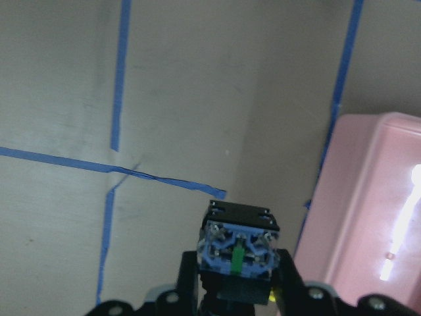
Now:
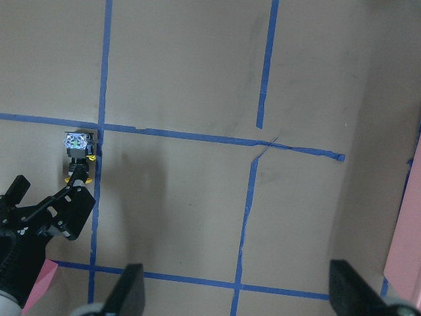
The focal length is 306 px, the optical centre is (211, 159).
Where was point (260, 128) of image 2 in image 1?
[116, 150]
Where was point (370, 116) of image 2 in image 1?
[258, 143]
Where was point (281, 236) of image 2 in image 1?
[147, 284]
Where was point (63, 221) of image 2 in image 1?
moved
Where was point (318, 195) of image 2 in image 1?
[192, 238]
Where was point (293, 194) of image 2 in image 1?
[161, 235]
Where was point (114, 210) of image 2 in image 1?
out of view
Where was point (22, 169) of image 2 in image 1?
out of view
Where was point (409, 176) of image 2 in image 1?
[306, 220]
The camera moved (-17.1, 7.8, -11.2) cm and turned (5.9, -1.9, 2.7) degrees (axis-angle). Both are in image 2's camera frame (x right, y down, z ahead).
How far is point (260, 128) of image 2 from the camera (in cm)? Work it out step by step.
In image 1: (116, 150)
Lens distortion: small
Corrected for the turn = (116, 150) rotated by (-5.9, 1.9, -2.7) degrees = (127, 186)
Shift in x = 127 - 260 = -133 px
Pixels from centre = 127 - 211 = -84 px
Depth = (focal length * move right - pixels from centre * move ahead) / shift = (306 * (-17.1) - (-84) * (-11.2)) / (-133) = (-5232.6 - 940.8) / (-133) = -6173.4 / (-133) = 46.4 cm
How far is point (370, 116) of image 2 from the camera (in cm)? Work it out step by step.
In image 1: (258, 143)
Lens distortion: small
Corrected for the turn = (258, 143) rotated by (-5.9, 1.9, -2.7) degrees = (268, 172)
Shift in x = 268 - 370 = -102 px
Pixels from centre = 268 - 211 = 57 px
Depth = (focal length * move right - pixels from centre * move ahead) / shift = (306 * (-17.1) - 57 * (-11.2)) / (-102) = (-5232.6 - (-638.4)) / (-102) = -4594.2 / (-102) = 45.0 cm
